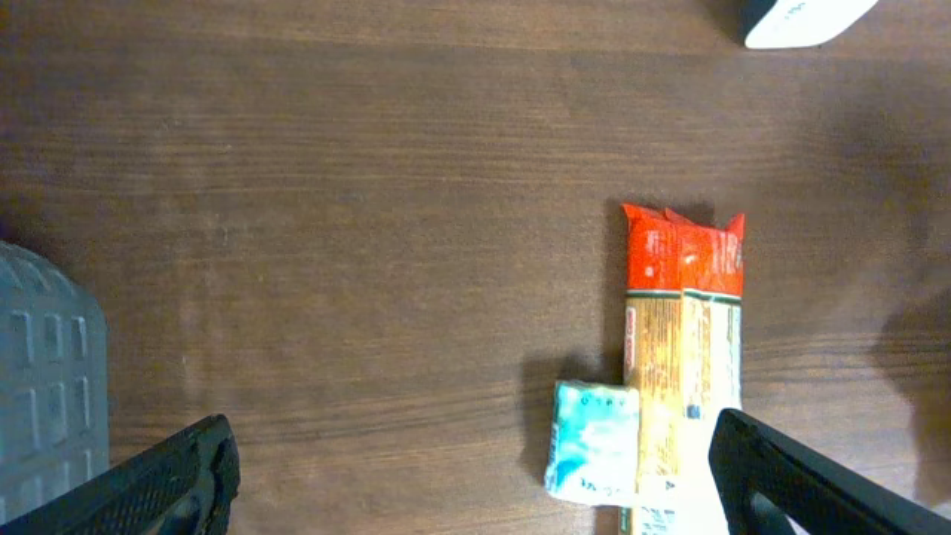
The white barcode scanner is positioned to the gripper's right.
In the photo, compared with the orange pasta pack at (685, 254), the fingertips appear lower.
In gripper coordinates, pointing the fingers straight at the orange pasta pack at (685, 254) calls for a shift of 14 cm to the right and 7 cm down.
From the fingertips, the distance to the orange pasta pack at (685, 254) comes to 28 cm.
